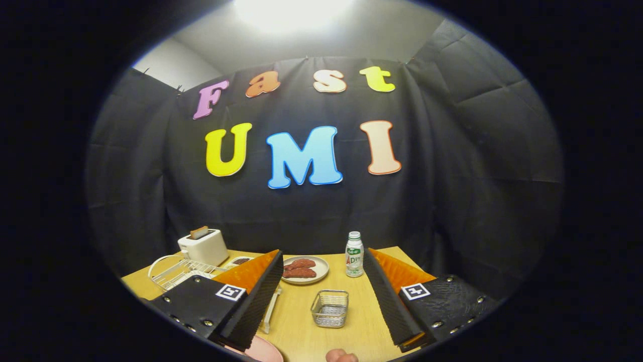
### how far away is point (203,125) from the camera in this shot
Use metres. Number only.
0.73

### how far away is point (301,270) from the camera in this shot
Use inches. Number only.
21

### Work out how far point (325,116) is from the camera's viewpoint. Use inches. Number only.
29

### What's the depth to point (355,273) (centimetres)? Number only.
47

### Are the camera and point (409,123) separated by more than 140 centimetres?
no

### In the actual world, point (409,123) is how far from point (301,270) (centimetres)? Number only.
91

